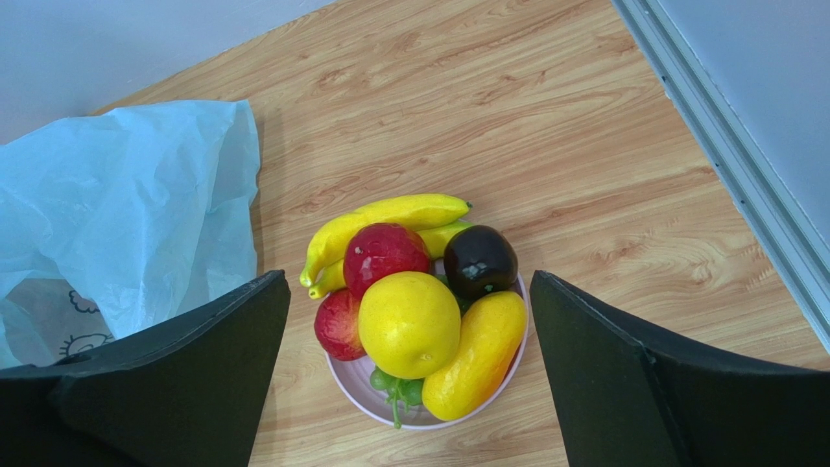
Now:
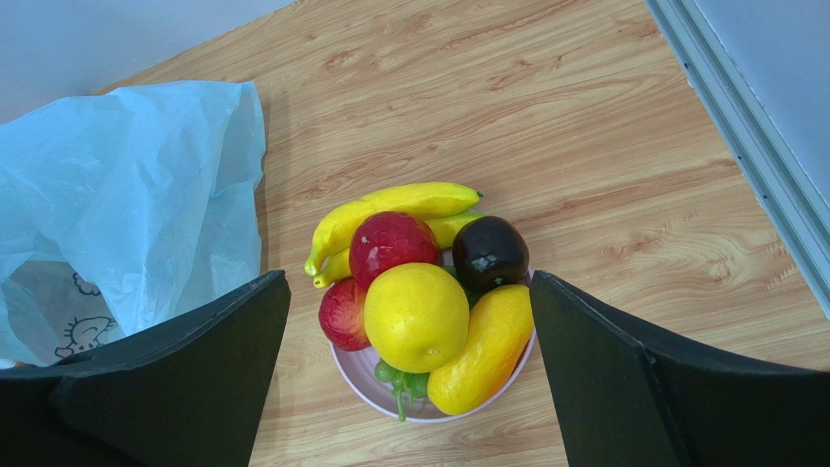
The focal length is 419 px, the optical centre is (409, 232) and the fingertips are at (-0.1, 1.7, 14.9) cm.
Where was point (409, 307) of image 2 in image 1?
[401, 315]
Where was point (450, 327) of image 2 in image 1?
[442, 333]
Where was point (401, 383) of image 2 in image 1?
[396, 390]
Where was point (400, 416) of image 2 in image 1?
[396, 423]
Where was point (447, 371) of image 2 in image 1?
[440, 377]
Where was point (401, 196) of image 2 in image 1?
[393, 208]
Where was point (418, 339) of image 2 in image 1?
[411, 345]
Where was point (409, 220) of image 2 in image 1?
[401, 231]
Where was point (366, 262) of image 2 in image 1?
[360, 272]
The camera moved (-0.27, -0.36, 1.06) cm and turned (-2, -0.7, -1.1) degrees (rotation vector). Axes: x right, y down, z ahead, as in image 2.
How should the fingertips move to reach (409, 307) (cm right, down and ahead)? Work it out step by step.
Same point in image 1: (401, 315)
Lens distortion: small
Corrected for the turn = (401, 315) rotated by (2, 0.7, 1.1) degrees = (405, 300)
Parallax in y = 300 - 307 = -7 px, too small to triangulate
Depth ~ 28.3 cm
Right of the camera = (x - centre x) * depth / focal length = (409 - 409) * 28.3 / 419 = 0.0 cm
Down from the camera = (y - centre y) * depth / focal length = (307 - 232) * 28.3 / 419 = 5.1 cm
From the fingertips = (right, down, depth) - fingertips = (0.0, 5.1, 28.3) - (-0.1, 1.7, 14.9) = (0.1, 3.4, 13.4) cm
If I closed now, would that point be between the fingertips? no
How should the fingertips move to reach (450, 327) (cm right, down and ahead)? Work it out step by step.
Same point in image 1: (442, 333)
Lens distortion: small, but the point shifts too little to triangulate reliably
Depth ~ 28.4 cm
Right of the camera = (x - centre x) * depth / focal length = (450 - 409) * 28.4 / 419 = 2.8 cm
Down from the camera = (y - centre y) * depth / focal length = (327 - 232) * 28.4 / 419 = 6.4 cm
From the fingertips = (right, down, depth) - fingertips = (2.8, 6.4, 28.4) - (-0.1, 1.7, 14.9) = (2.9, 4.7, 13.5) cm
If I closed now, would that point be between the fingertips? no
